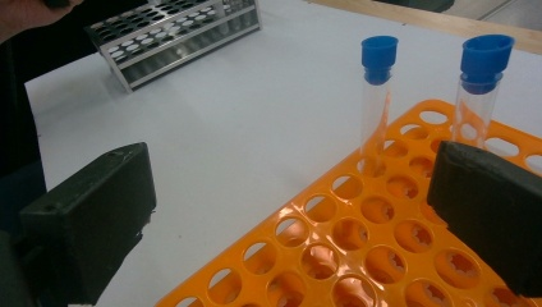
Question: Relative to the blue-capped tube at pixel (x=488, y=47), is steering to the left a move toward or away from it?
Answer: away from

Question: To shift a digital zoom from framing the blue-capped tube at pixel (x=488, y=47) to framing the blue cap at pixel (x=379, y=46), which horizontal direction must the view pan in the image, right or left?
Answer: left

